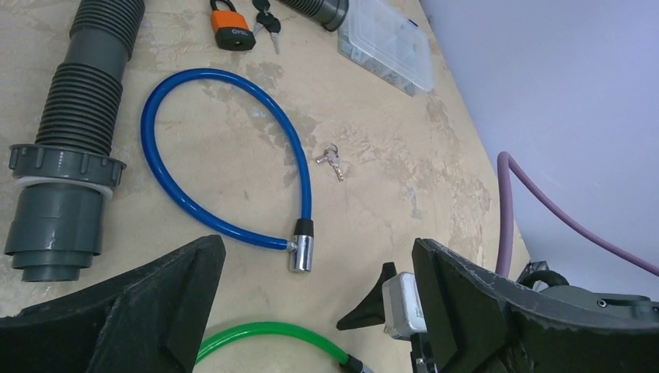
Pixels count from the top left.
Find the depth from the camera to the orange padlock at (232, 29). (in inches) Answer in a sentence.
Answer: The orange padlock at (232, 29) is at a depth of 15.6 inches.
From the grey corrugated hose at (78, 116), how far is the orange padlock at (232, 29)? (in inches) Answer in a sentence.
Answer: distance from the grey corrugated hose at (78, 116) to the orange padlock at (232, 29) is roughly 8.2 inches
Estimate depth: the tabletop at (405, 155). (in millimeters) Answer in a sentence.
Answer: The tabletop at (405, 155) is at a depth of 588 millimeters.
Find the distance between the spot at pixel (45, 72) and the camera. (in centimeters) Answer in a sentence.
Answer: Looking through the camera, the spot at pixel (45, 72) is about 28.7 centimeters away.
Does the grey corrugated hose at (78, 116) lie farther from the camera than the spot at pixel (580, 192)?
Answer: No.
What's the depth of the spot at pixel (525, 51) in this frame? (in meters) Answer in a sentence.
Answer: The spot at pixel (525, 51) lies at roughly 0.734 meters from the camera.
